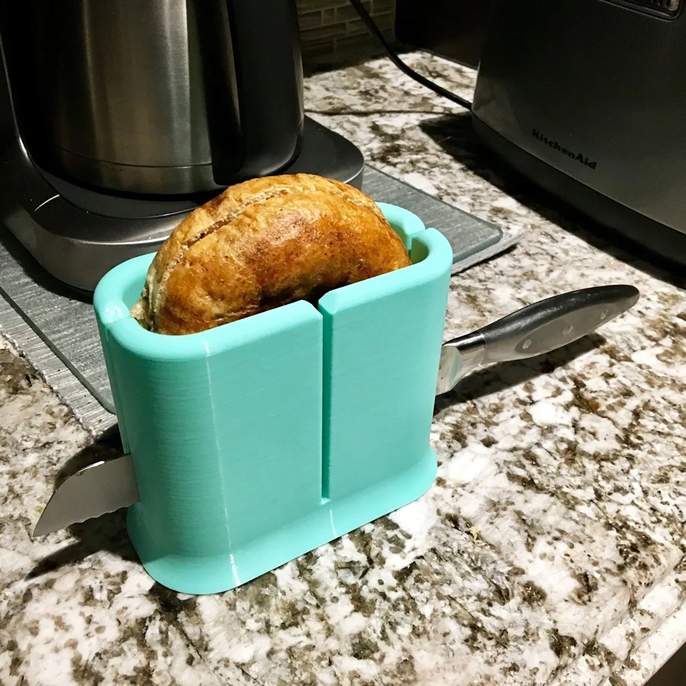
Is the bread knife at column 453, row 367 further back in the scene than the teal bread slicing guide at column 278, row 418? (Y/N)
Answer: Y
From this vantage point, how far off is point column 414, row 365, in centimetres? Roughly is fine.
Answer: 41 centimetres
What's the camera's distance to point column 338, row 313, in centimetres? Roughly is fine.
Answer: 38 centimetres
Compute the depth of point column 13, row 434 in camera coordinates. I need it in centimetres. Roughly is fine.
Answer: 47 centimetres
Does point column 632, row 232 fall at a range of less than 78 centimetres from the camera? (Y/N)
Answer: Y
